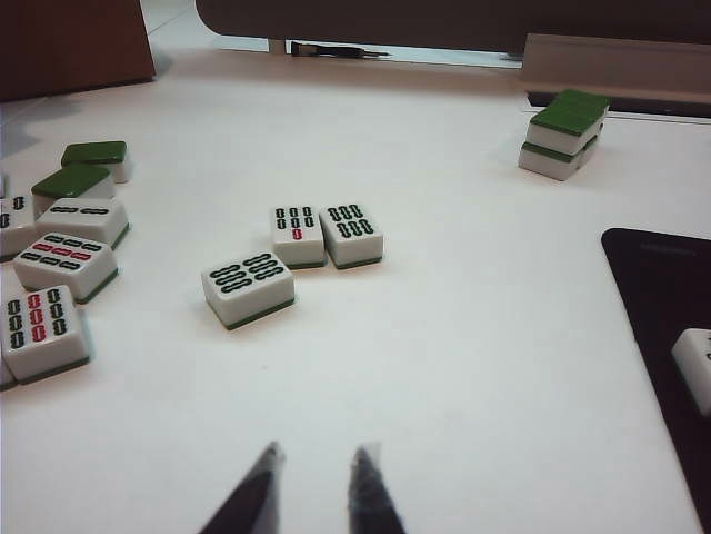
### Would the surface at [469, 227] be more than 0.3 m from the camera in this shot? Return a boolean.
true

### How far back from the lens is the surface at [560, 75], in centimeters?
63.0 cm

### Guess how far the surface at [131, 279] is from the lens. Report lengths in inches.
12.2 in

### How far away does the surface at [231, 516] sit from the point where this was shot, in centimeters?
7.7 cm

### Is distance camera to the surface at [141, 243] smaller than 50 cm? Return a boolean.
true

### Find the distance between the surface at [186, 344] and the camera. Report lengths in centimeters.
27.0 cm

